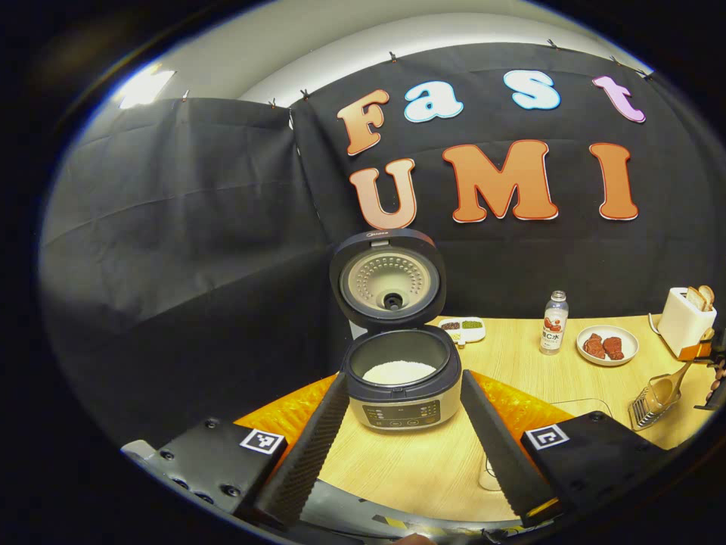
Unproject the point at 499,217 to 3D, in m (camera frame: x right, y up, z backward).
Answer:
(0.433, 0.205, -0.668)

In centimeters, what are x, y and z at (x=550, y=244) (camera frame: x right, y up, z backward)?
(58.6, 10.8, -59.2)

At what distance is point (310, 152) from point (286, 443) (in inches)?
52.29

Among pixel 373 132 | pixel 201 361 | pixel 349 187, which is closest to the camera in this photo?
pixel 201 361

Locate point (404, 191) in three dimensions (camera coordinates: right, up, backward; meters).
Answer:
(0.151, 0.356, -0.869)

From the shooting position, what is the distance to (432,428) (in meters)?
0.372

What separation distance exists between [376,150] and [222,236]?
71.2 cm

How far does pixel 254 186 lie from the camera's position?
2.978ft

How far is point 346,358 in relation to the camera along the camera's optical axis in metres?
0.471

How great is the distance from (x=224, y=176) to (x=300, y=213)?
430 millimetres

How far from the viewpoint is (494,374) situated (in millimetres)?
478

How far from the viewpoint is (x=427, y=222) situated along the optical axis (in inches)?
33.54

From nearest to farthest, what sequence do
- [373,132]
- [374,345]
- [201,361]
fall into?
[374,345] → [201,361] → [373,132]

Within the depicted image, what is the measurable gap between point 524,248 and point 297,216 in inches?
38.04

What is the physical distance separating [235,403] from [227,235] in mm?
725

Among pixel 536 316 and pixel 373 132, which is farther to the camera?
pixel 373 132

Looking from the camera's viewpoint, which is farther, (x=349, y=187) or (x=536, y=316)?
(x=349, y=187)

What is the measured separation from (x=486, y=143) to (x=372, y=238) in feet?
1.920

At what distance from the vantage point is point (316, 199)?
1.198 metres

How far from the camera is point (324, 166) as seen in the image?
1.102 meters

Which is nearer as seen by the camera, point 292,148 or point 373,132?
point 373,132

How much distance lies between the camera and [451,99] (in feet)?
1.986

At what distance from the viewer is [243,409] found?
741mm
